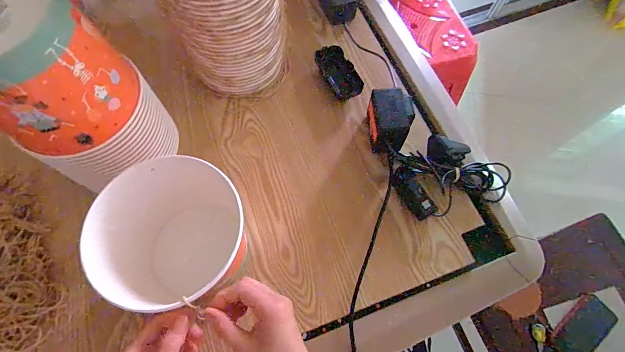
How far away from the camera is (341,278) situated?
440 millimetres

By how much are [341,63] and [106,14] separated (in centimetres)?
45.9

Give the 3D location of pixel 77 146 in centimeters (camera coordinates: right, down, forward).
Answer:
(-26.6, -3.3, 36.5)

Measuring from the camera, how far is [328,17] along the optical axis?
62.5 cm

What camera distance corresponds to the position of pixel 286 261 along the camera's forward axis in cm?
45.4

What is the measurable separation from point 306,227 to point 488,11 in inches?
72.37

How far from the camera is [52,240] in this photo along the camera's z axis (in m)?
0.448

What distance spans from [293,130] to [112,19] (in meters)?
0.427

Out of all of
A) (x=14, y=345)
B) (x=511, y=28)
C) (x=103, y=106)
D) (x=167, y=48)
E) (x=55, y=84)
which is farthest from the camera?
(x=511, y=28)

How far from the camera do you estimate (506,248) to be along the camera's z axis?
45.8 cm

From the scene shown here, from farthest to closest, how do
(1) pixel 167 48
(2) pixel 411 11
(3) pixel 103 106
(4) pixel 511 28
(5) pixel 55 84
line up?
(4) pixel 511 28 > (2) pixel 411 11 > (1) pixel 167 48 > (3) pixel 103 106 > (5) pixel 55 84

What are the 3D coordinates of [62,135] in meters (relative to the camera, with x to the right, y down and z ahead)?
(-0.268, -0.043, 0.345)

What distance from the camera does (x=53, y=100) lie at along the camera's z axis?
310 mm

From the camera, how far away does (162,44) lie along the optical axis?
56.0cm

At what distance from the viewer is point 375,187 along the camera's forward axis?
488mm

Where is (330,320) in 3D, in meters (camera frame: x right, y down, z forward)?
(0.023, 0.190, 0.424)

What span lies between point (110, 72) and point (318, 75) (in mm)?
325

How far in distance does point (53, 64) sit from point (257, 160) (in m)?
0.276

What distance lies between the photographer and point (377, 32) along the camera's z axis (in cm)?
61.6

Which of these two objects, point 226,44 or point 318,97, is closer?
point 226,44

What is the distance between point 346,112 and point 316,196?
16.1 cm

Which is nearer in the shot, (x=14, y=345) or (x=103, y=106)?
(x=103, y=106)

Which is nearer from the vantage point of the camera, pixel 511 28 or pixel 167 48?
pixel 167 48
